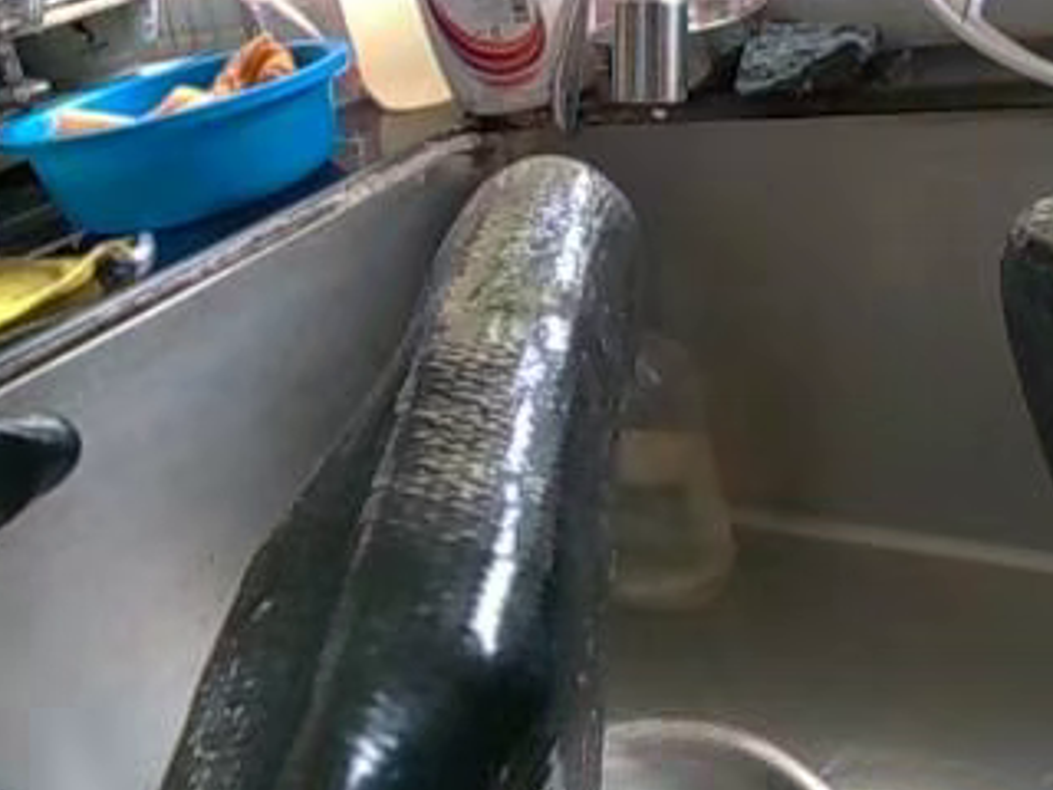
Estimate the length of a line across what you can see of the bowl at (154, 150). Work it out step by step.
Real size: about 13.1 cm
Opposite edges: (45, 184), (331, 96)
Apparent size = sqrt((331 - 45)^2 + (184 - 96)^2) = 299 px
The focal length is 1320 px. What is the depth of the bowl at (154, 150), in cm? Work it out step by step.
Distance from the camera = focal length * real size / apparent size = 1320 * 13.1 / 299 = 57.8 cm
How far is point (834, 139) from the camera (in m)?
0.569
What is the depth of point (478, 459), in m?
0.063
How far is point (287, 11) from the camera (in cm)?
74.7
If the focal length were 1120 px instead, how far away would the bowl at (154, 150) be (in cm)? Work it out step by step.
Distance from the camera = focal length * real size / apparent size = 1120 * 13.1 / 299 = 49.1 cm
